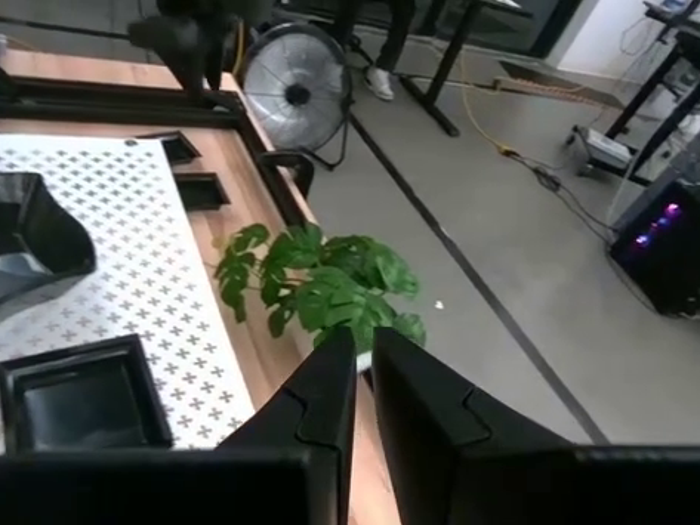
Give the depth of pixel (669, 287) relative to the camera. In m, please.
Roughly 2.40 metres.

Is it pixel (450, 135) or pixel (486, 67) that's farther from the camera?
Pixel (486, 67).

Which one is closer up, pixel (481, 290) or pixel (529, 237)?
Pixel (481, 290).

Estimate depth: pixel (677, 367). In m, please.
Roughly 2.14 metres.

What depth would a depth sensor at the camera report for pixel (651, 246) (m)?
Roughly 2.49 metres.

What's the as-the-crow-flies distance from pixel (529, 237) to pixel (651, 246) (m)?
Roughly 0.60 metres.

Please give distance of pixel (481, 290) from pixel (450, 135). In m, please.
Roughly 1.44 metres.

